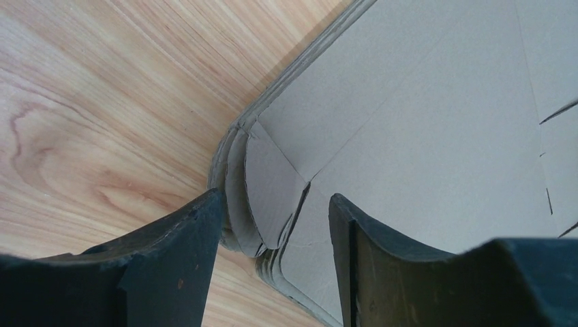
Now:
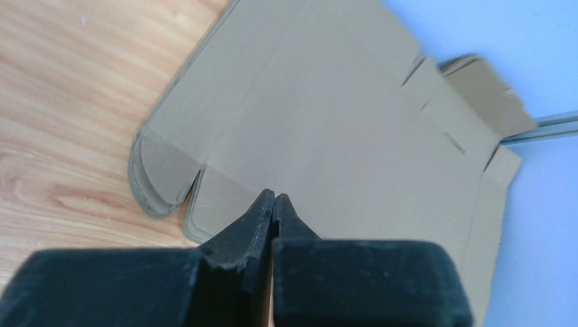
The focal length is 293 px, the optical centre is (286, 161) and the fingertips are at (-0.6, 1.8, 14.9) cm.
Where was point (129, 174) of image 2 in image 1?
[213, 178]
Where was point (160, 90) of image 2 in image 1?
[283, 56]
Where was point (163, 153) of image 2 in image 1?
[271, 168]
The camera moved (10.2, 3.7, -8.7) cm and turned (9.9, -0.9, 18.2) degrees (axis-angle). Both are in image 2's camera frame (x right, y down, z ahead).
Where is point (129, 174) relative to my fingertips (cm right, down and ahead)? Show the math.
Same point in image 1: (213, 178)
Lens distortion: small
Corrected for the turn = (213, 178) rotated by (-9.9, 0.9, -18.2) degrees = (233, 251)
Shift in x = 233 - 129 = 104 px
Pixels from centre = 233 - 286 = -53 px
Depth = (focal length * move right - pixels from centre * move ahead) / shift = (293 * 10.2 - (-53) * (-8.7)) / 104 = (2988.6 - 461.1) / 104 = 2527.5 / 104 = 24.3 cm
Right of the camera = (x - centre x) * depth / focal length = (129 - 286) * 24.3 / 293 = -13.0 cm
Down from the camera = (y - centre y) * depth / focal length = (174 - 161) * 24.3 / 293 = 1.1 cm
Offset = (right, down, depth) - fingertips = (-13.0, 1.1, 24.3) - (-0.6, 1.8, 14.9) = (-12.4, -0.7, 9.4) cm
Is that point where the fingertips would close? no
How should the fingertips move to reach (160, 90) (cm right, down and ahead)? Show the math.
Same point in image 1: (283, 56)
Lens distortion: small
Corrected for the turn = (283, 56) rotated by (-9.9, 0.9, -18.2) degrees = (264, 115)
Shift in x = 264 - 160 = 104 px
Pixels from centre = 264 - 286 = -22 px
Depth = (focal length * move right - pixels from centre * move ahead) / shift = (293 * 10.2 - (-22) * (-8.7)) / 104 = (2988.6 - 191.4) / 104 = 2797.2 / 104 = 26.9 cm
Right of the camera = (x - centre x) * depth / focal length = (160 - 286) * 26.9 / 293 = -11.6 cm
Down from the camera = (y - centre y) * depth / focal length = (90 - 161) * 26.9 / 293 = -6.5 cm
Offset = (right, down, depth) - fingertips = (-11.6, -6.5, 26.9) - (-0.6, 1.8, 14.9) = (-11.0, -8.3, 12.0) cm
Is that point where the fingertips would close? no
